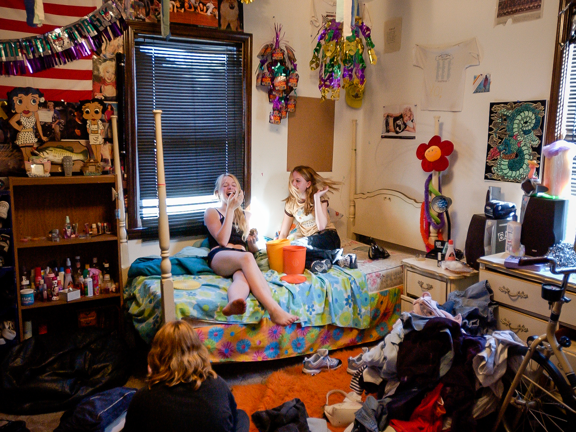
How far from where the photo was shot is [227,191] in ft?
11.4

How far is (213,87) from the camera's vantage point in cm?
367

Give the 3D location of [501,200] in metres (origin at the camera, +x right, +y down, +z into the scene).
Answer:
(1.44, -0.10, 3.07)

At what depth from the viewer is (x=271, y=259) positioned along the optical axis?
10.9ft

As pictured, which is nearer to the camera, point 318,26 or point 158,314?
point 158,314

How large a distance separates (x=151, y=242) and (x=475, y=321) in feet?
7.78

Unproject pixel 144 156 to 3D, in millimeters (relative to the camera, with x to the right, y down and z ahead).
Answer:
(-1069, -439, 3432)

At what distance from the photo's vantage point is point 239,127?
3822 millimetres

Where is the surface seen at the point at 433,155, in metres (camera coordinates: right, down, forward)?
(1.07, -0.44, 3.33)

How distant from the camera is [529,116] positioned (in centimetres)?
287

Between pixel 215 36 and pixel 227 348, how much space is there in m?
2.33

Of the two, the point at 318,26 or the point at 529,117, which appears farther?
the point at 318,26

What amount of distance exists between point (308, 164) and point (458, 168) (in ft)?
4.40

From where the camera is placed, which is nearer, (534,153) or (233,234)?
(534,153)

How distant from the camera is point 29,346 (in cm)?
275

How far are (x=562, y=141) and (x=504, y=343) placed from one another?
1303mm

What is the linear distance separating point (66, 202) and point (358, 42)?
241 centimetres

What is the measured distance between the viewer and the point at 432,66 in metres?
3.50

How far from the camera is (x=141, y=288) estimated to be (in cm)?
297

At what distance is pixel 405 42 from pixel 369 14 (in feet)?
1.88

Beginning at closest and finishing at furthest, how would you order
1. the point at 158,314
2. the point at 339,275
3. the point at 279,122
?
the point at 158,314 → the point at 339,275 → the point at 279,122

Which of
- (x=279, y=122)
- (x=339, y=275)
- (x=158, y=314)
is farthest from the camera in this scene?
(x=279, y=122)

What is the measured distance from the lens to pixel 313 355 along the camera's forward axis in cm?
307
